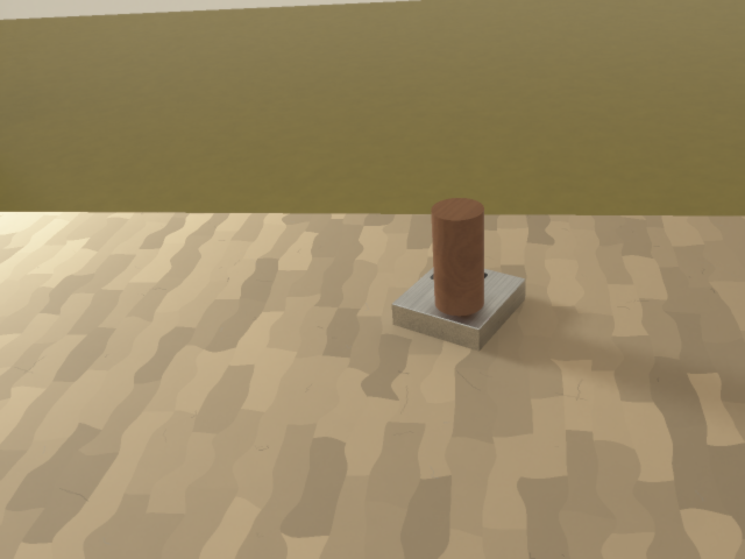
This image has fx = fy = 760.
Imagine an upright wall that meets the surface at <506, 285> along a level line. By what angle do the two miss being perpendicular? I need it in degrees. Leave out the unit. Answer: 0
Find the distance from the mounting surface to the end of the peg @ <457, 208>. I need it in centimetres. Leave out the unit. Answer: 7
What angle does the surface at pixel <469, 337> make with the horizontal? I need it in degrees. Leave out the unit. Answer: 90
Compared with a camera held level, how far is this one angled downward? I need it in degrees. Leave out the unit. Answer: 30
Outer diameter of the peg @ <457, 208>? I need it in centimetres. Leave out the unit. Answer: 3
